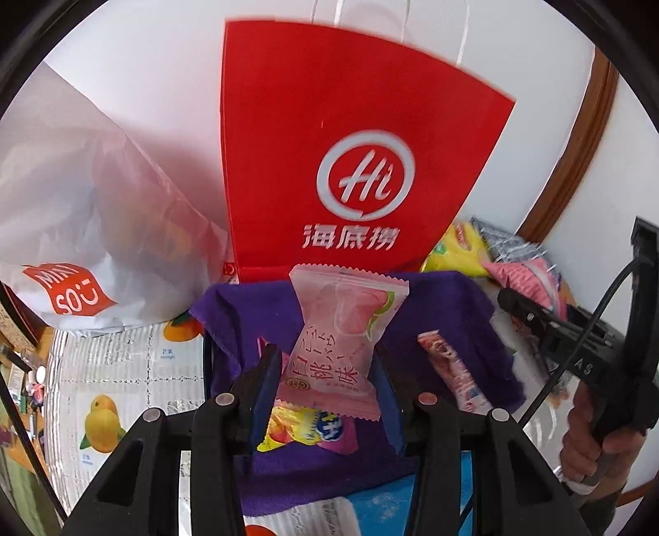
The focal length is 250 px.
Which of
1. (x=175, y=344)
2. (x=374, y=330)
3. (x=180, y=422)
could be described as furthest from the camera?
(x=175, y=344)

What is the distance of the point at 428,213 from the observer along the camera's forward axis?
230 mm

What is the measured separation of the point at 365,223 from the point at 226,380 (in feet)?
0.636

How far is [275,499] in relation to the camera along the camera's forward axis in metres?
0.137

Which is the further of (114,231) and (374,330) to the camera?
(114,231)

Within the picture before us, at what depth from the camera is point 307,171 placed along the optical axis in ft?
0.579

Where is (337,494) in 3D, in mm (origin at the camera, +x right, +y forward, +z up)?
(9, 146, -160)

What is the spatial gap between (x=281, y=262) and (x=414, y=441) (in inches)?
8.47

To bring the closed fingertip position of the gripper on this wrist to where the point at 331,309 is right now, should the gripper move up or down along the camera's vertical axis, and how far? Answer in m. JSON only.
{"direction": "up", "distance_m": 0.025}

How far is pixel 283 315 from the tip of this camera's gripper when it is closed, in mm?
149

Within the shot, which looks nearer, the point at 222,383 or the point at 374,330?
the point at 374,330

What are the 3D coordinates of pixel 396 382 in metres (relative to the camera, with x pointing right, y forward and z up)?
(0.025, 0.083, -0.034)

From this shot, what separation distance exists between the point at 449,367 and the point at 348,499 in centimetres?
17.2

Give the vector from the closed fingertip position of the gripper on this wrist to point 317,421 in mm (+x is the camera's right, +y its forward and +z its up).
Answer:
(-5, 30, -61)

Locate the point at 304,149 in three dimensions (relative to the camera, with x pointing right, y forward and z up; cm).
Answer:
(-1.4, 16.0, 9.7)

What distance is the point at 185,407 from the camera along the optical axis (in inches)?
7.67

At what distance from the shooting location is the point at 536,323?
13.2 centimetres

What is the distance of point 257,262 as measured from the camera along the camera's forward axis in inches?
9.66

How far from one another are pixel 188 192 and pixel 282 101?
200 mm

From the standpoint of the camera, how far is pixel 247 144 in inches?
5.75

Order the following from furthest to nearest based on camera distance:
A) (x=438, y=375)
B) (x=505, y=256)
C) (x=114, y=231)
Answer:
(x=505, y=256) → (x=438, y=375) → (x=114, y=231)

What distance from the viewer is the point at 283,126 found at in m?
0.142

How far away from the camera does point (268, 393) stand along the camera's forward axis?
8.6cm

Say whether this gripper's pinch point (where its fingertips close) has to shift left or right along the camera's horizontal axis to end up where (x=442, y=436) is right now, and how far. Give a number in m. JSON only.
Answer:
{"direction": "right", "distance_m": 0.033}

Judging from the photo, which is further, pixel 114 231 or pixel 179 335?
pixel 179 335

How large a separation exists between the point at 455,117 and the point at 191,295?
0.293 meters

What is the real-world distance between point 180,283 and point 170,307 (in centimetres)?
3.1
